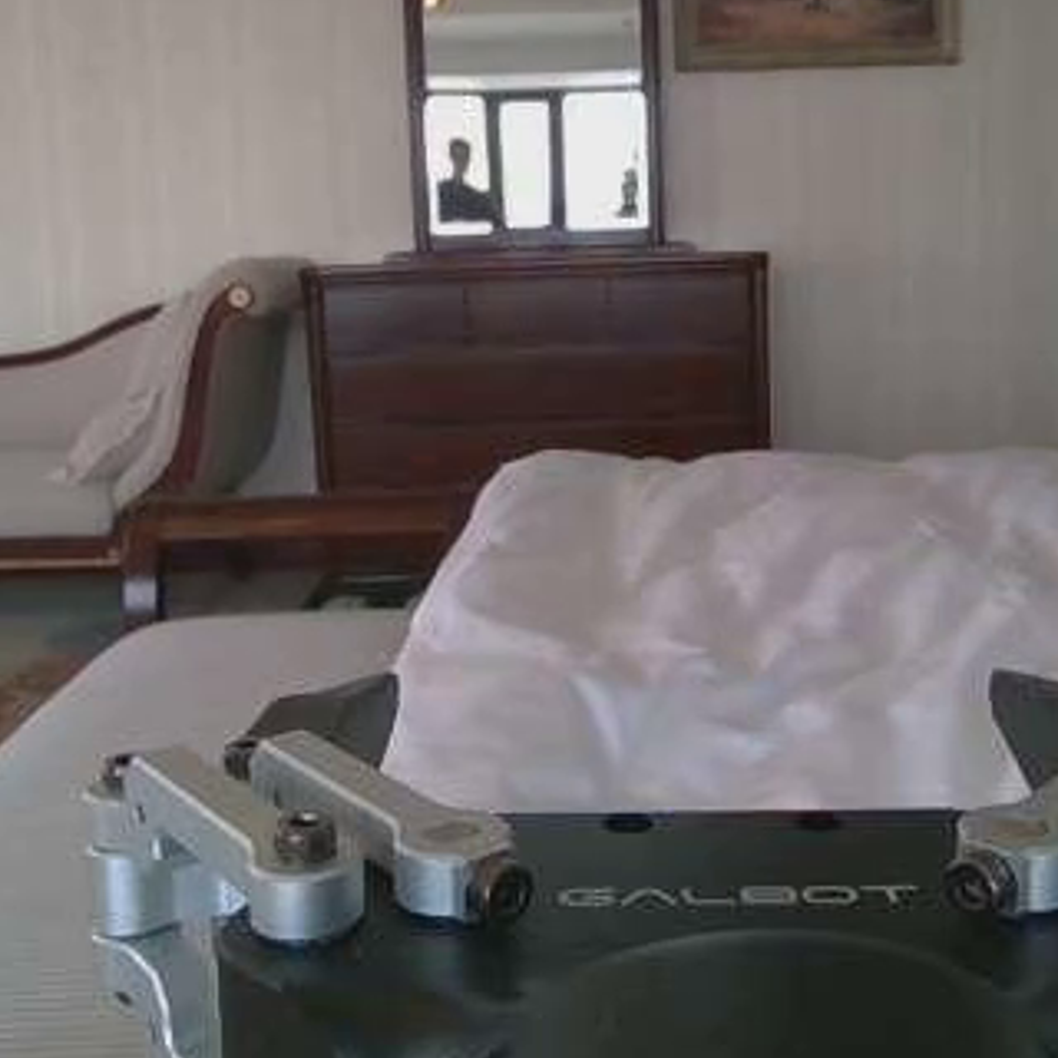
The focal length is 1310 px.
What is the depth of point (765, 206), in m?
3.700
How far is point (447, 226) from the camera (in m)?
3.622
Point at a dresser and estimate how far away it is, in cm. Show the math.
Position in the image: (464, 365)
Edges: (311, 376), (763, 362)
Size in pixels = √((763 − 311)² + (376 − 362)²) = 452 px
True size ≈ 112.2 cm
Depth = focal length × true size ÷ size in pixels = 1310 × 112.2 ÷ 452 = 325.2 cm
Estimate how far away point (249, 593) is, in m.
3.344
